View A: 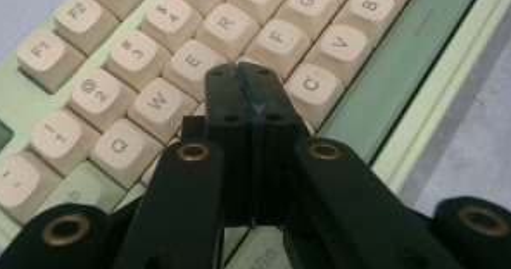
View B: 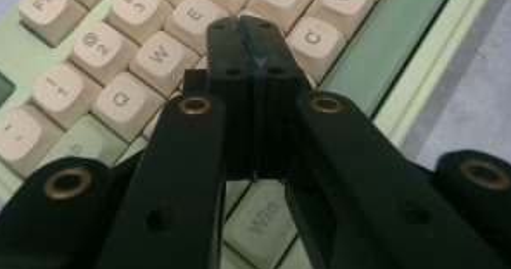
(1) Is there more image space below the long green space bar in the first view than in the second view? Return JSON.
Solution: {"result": "no"}
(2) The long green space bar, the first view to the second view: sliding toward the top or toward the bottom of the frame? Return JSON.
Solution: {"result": "toward the top"}
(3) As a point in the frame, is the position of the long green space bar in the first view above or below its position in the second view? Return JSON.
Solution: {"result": "below"}
